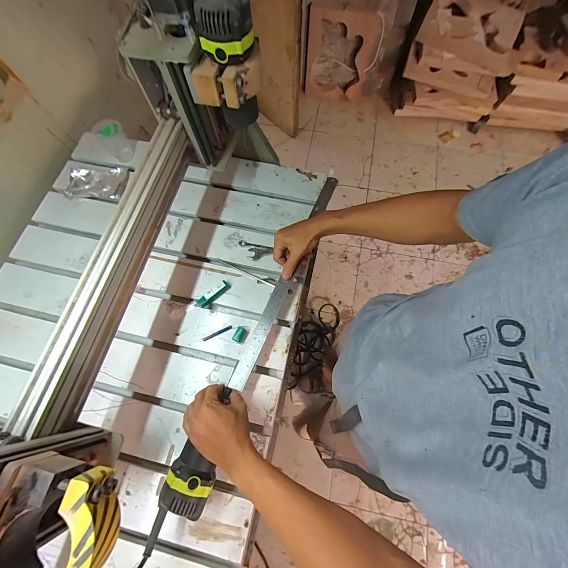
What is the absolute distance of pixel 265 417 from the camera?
0.522m

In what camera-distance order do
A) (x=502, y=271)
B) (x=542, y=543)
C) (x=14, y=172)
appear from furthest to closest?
(x=14, y=172) > (x=502, y=271) > (x=542, y=543)

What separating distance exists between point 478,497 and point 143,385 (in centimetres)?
54.7

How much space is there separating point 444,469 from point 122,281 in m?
0.487

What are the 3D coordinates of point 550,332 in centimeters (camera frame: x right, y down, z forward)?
(16.7, 3.1, 17.1)

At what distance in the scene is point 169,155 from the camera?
0.498m

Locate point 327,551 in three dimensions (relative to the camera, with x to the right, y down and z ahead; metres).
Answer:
(0.046, 0.281, 0.287)

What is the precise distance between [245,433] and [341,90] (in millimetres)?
2065

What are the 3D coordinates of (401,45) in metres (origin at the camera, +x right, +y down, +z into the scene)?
(0.687, -1.393, 1.594)

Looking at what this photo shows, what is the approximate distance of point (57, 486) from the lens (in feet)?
0.858

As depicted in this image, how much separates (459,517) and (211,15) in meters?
0.582

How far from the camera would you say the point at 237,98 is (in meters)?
0.420

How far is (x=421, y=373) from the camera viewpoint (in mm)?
286

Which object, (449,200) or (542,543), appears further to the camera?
(449,200)

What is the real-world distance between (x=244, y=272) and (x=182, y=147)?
276mm

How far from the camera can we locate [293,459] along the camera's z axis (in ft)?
3.845

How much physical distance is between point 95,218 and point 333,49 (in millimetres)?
1689

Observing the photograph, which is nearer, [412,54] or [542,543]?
[542,543]

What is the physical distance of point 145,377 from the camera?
0.547 metres

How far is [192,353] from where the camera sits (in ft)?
1.905

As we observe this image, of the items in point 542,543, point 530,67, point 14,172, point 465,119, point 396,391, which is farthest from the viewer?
point 465,119

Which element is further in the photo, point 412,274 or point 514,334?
point 412,274

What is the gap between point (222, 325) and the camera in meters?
0.582
